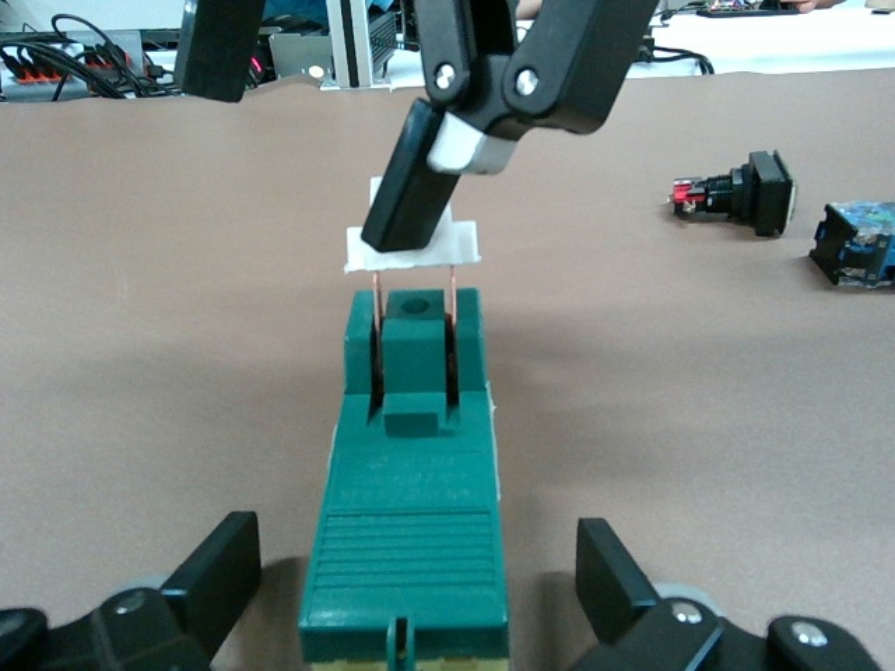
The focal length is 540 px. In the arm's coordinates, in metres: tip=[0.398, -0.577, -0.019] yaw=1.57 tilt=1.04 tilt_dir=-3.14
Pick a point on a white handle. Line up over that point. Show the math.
White handle: pixel (413, 257)
Going straight down, the gripper lands at: (417, 546)
Error right in the image: about 0.001 m
Error up in the image: about 0.048 m
Image right, in the arm's axes = (cos(yaw), sin(yaw)) = (cos(1.57), sin(1.57)) = (0.001, 1.000)
Image up, in the arm's axes = (-sin(yaw), cos(yaw)) = (-1.000, 0.001)
Move = error right * image right + error up * image up = 0.001 * (0.001, 1.000) + 0.048 * (-1.000, 0.001) = (-0.048, 0.001) m
Goal = tip + move = (0.398, -0.577) + (-0.048, 0.001) = (0.350, -0.576) m
Length of the move = sqrt((-0.048)^2 + 0.001^2) = 0.048 m
Lined up before moving (within 0.02 m)? 0.048 >= 0.02, so no
